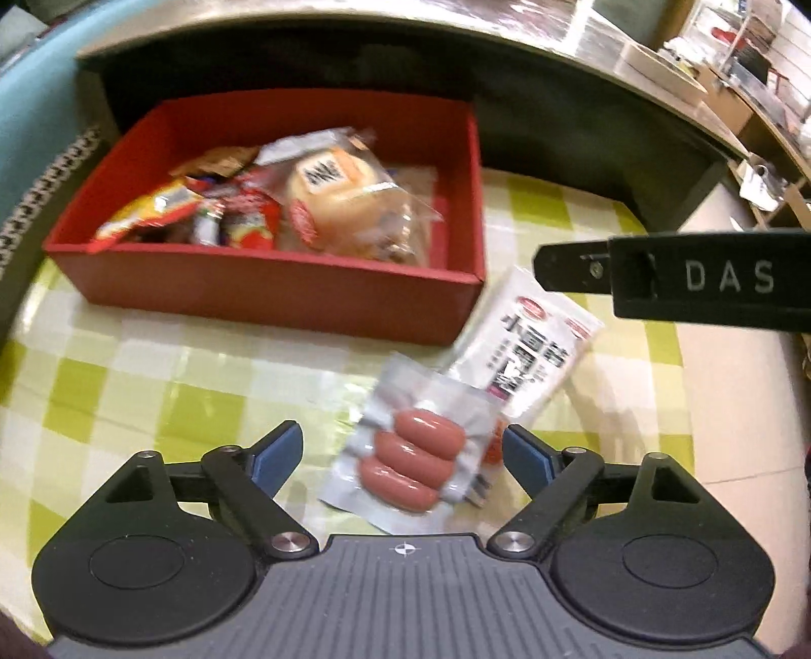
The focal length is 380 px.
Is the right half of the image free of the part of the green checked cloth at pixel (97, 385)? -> yes
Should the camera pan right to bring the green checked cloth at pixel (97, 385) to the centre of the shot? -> no
